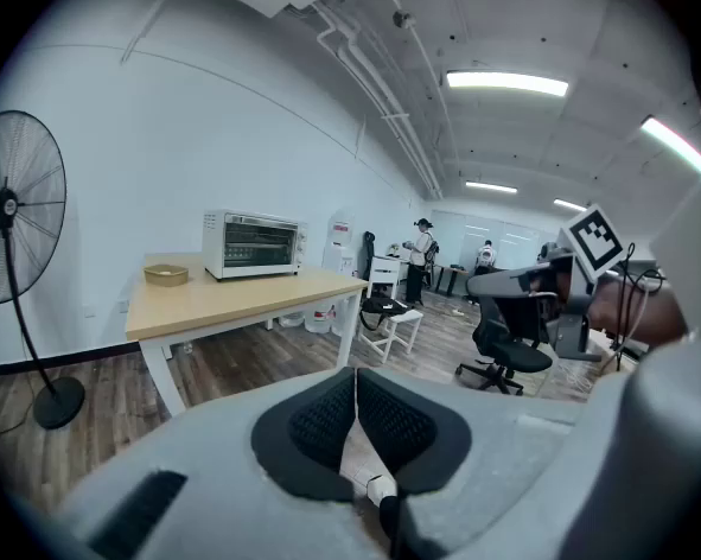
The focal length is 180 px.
Measure the straight-line distance from point <478, 145> to the oven at <253, 243>.
(1) 13.40 m
(2) 7.77 m
(3) 4.50 m
(4) 23.13 m

3

Which one is closer up, the oven at <253, 243> or point <355, 198>?
(1) point <355, 198>
(2) the oven at <253, 243>

2

If I'm looking through this camera, how far away is point <470, 211>?
(1) 4.39 m
(2) 7.48 m

1

How far is point <380, 300> to point <341, 148>?
(1) 1.93 m
(2) 1.24 m
(3) 3.01 m

1

